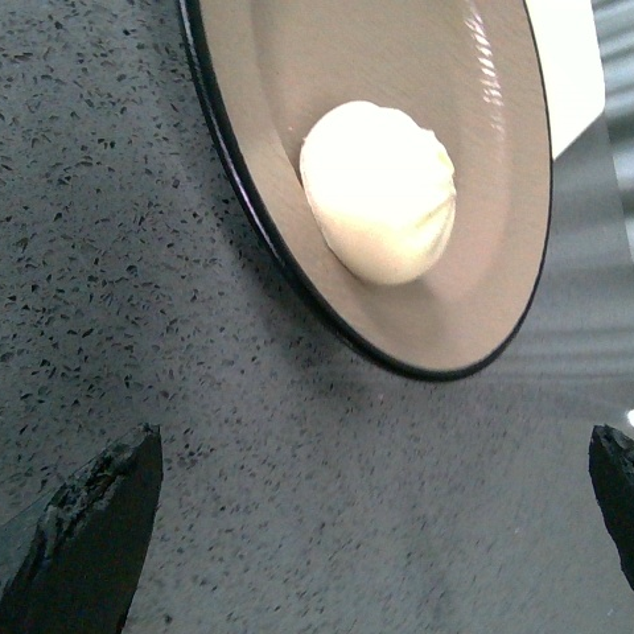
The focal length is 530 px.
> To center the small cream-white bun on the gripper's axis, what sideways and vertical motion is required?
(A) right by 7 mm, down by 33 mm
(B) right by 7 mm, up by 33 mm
(B) right by 7 mm, up by 33 mm
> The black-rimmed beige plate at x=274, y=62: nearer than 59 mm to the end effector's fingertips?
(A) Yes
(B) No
(B) No
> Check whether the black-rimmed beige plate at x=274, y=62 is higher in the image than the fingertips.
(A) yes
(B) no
(A) yes
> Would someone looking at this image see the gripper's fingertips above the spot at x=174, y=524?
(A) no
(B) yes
(B) yes
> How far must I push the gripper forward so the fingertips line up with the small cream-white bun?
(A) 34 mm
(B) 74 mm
(B) 74 mm
